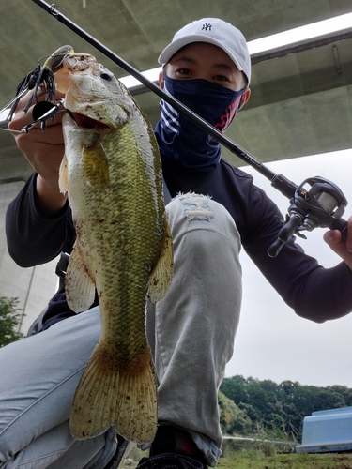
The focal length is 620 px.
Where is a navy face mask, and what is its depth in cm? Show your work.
Pixel: (188, 131)
Endpoints: (180, 163), (208, 82)
Size in the image = √((208 − 180)² + (163 − 82)²) = 86 px
True size ≈ 21.5 cm
Depth = focal length × true size / size in the image = 620 × 21.5 / 86 = 155.0 cm
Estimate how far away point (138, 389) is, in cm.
92.4
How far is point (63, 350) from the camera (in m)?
1.042
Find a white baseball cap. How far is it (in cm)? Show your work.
Pixel: (212, 37)
Endpoints: (174, 36), (247, 47)
Size in the image = √((247 − 174)² + (47 − 36)²) = 74 px
True size ≈ 18.6 cm
Depth = focal length × true size / size in the image = 620 × 18.6 / 74 = 155.8 cm
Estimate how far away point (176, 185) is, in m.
1.491
